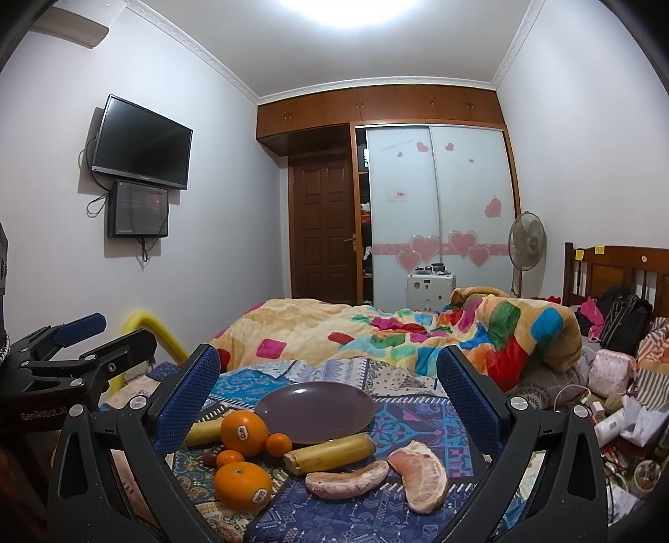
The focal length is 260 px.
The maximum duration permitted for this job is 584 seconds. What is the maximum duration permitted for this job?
584 seconds
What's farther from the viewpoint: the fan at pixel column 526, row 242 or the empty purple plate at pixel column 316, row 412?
The fan
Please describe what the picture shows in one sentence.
The picture shows a bedroom viewed from behind an open two-jaw gripper, with fruit and a dark plate on patterned fabric in front, a colourful blanket beyond, a wall-mounted screen on the left and a wardrobe at the back.
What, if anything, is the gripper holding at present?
Nothing; it is open.
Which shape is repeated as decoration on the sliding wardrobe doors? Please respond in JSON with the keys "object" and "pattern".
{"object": "sliding wardrobe doors", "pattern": "pink hearts"}
